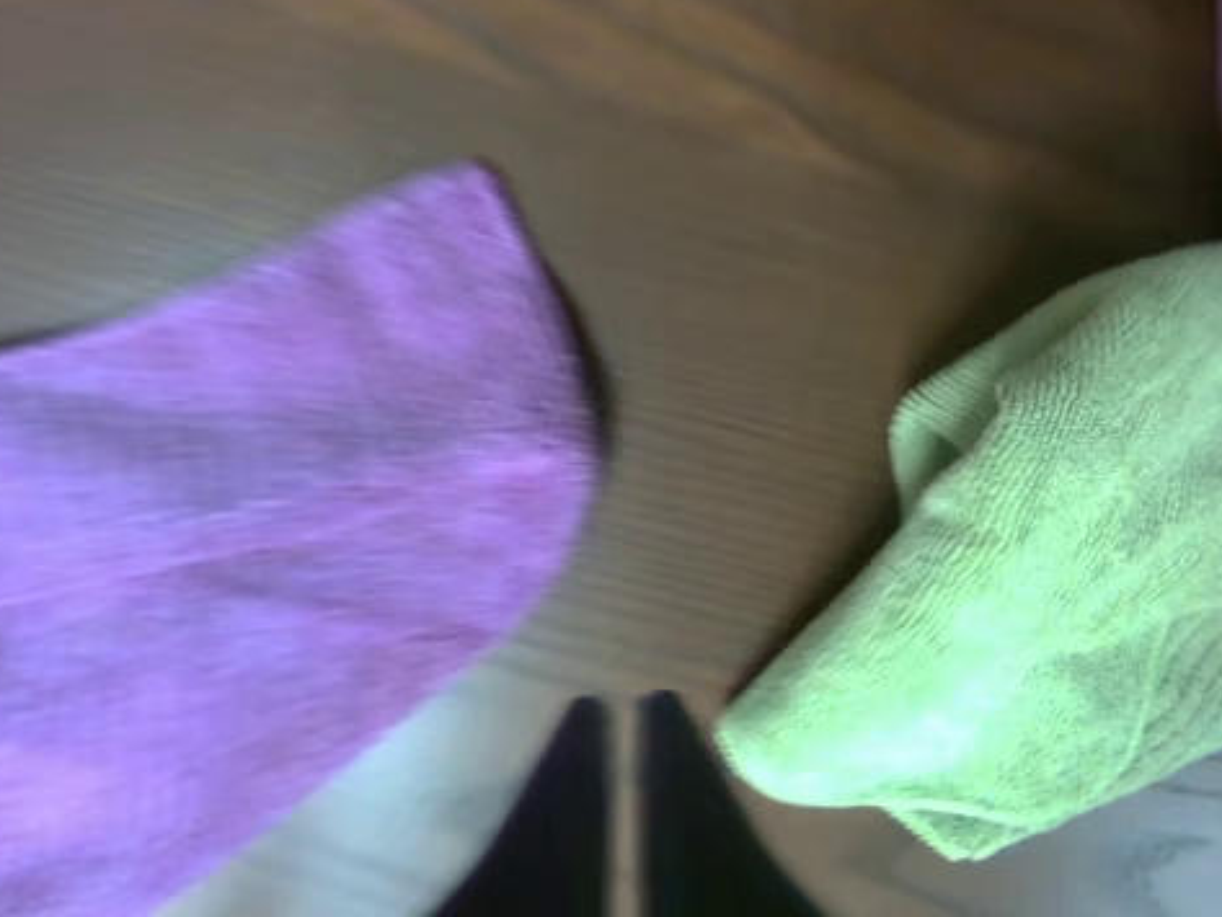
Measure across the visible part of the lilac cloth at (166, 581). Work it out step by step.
Actual span ≈ 16.4 cm
Edge pixels: (71, 337), (262, 825)
Span in the image = √((262 - 71)² + (825 - 337)²) = 524 px
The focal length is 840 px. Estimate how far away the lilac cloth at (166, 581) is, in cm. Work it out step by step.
Depth = focal length · actual span / span in the image = 840 · 16.4 / 524 = 26.3 cm
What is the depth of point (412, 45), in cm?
21.0
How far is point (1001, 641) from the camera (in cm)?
20.9
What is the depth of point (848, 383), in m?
0.242
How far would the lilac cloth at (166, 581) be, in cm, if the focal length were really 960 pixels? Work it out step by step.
Depth = focal length · actual span / span in the image = 960 · 16.4 / 524 = 30.0 cm
